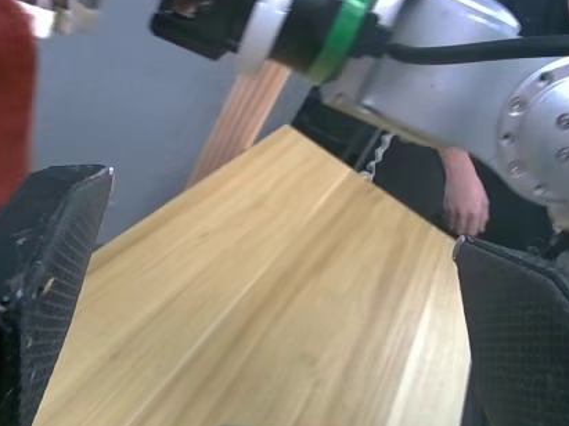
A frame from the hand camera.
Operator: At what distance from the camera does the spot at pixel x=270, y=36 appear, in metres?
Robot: 0.17
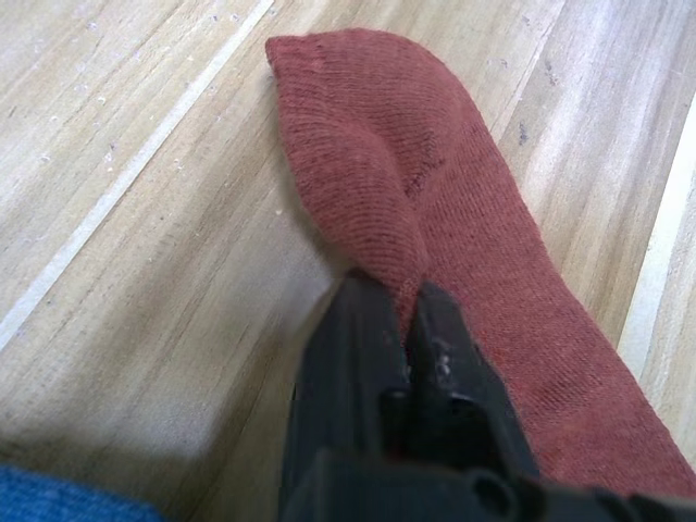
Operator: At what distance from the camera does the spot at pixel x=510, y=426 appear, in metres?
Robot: 0.06
